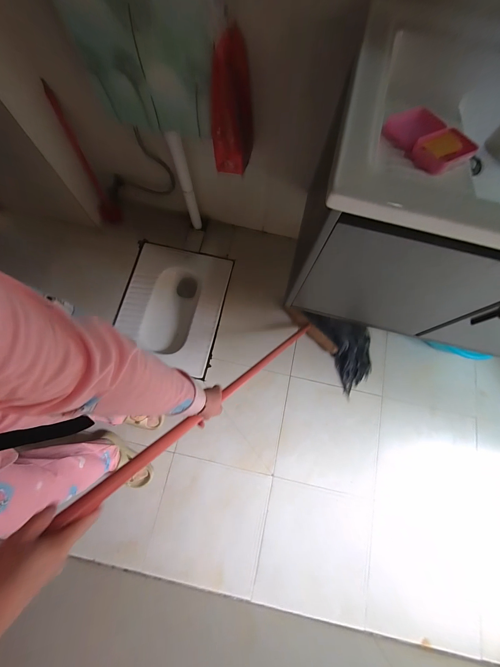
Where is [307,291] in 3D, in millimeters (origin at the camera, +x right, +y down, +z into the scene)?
(181, -134, 843)

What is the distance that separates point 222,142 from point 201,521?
1.322 metres

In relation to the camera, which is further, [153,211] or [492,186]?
[153,211]

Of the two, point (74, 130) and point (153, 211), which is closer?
point (74, 130)

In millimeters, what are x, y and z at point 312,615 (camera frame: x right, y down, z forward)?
(212, 962, 907)

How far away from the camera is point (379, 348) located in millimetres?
1203

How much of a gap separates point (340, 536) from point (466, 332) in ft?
2.781

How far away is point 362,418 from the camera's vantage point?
1.088m

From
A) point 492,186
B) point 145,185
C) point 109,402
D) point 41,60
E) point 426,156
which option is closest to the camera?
point 109,402

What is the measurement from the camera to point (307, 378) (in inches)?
45.57

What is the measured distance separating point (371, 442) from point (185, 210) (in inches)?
52.29

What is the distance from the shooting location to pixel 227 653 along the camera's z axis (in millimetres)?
757

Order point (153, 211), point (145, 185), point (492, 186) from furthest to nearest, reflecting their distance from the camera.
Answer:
point (153, 211)
point (145, 185)
point (492, 186)

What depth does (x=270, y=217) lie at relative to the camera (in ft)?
4.001

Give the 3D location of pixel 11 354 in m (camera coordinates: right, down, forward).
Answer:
(-0.169, 0.015, 0.189)

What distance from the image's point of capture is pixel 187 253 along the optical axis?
132.4cm

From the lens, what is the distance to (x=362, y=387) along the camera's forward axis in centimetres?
114.4

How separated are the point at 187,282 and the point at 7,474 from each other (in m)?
0.997

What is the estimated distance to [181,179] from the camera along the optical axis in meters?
1.063

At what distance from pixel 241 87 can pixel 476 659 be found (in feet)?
6.255

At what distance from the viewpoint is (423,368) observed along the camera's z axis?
118.9cm

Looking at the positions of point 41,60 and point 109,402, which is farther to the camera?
point 41,60

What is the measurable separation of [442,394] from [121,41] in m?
1.596
